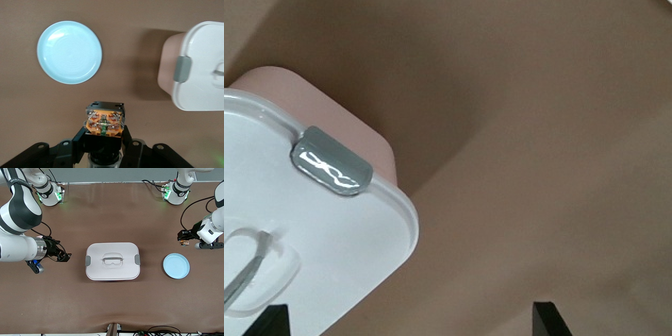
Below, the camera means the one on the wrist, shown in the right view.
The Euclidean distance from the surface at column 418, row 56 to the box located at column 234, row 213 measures 23.8 cm.
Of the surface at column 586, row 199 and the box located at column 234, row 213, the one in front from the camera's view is the box located at column 234, row 213.
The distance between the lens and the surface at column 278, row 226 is 35.8 cm.
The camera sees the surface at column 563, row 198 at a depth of 56.8 cm.
